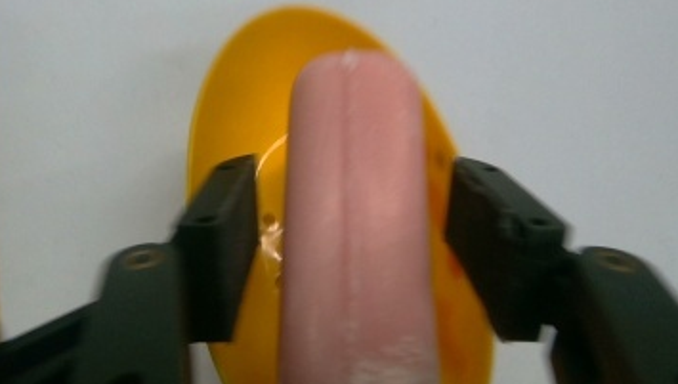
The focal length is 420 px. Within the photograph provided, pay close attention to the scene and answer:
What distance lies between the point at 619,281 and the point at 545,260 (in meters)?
0.011

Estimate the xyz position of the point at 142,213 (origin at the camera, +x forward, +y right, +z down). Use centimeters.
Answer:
(14.9, -7.2, 0.8)

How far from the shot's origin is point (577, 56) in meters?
0.206

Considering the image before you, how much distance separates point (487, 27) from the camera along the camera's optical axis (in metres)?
0.204

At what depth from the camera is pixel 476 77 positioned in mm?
192

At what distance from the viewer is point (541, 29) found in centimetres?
20.9

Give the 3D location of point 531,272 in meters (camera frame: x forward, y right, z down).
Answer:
(0.075, 0.035, 0.014)

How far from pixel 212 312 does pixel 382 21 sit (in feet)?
0.530

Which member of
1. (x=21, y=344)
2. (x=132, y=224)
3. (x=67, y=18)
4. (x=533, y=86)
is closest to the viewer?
(x=21, y=344)

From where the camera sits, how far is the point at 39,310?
0.133 meters

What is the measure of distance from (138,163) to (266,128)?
0.193 feet

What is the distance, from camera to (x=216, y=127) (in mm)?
113

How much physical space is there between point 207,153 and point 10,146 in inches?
3.95

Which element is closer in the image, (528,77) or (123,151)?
(123,151)

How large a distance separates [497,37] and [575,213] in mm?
91

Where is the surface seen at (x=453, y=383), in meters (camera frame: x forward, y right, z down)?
(0.101, 0.028, 0.047)

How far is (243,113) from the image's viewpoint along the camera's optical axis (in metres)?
0.123

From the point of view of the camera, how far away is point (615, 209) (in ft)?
0.589

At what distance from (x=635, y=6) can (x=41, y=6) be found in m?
0.288

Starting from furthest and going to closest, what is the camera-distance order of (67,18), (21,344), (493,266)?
1. (67,18)
2. (493,266)
3. (21,344)

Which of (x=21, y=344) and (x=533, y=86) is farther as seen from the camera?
(x=533, y=86)

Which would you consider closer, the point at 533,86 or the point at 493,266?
the point at 493,266

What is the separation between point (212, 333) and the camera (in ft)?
0.259
